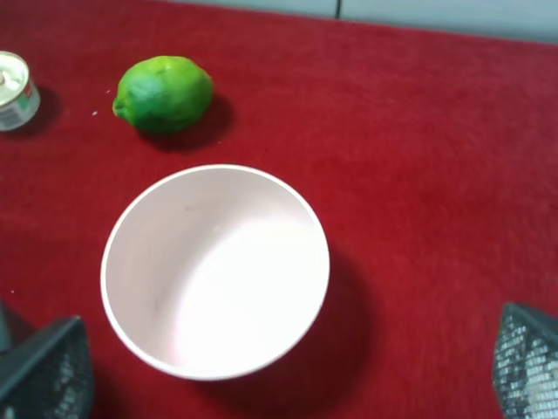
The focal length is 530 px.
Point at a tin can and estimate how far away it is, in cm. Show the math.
Position in the image: (16, 79)
Endpoints: (20, 57), (20, 127)
Span in the image = 127 - 57 = 70 px
Actual span ~ 6.0 cm
Depth = focal length * actual span / span in the image = 530 * 6.0 / 70 = 45.4 cm
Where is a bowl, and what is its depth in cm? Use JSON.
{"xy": [139, 227], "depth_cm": 37.9}
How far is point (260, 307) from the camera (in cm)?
39.7
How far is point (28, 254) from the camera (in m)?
0.422
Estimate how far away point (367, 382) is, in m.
0.382
